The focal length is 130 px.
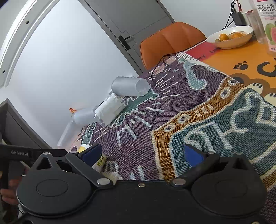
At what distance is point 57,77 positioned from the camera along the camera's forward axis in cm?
164.6

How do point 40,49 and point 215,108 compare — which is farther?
point 40,49

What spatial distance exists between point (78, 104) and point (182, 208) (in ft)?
7.03

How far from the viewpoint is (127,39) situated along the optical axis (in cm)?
146.6

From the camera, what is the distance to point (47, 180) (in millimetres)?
46

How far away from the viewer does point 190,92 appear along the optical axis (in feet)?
0.83

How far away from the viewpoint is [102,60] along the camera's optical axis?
1601 millimetres

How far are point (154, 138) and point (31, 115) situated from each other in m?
2.80

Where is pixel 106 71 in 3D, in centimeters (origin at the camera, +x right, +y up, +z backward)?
(-48.4, 60.5, -168.1)

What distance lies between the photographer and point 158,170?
0.528 ft

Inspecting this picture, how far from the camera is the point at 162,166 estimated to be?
0.16 m

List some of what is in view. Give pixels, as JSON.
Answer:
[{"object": "cup", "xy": [99, 160]}]

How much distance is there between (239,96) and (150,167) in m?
0.16

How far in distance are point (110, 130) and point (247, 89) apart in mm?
332

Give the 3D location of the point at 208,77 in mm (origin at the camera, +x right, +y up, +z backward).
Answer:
(133, 74, -226)

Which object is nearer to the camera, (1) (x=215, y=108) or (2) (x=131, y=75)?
(1) (x=215, y=108)

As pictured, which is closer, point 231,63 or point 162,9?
point 231,63

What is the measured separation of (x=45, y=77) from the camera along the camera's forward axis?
1605 mm
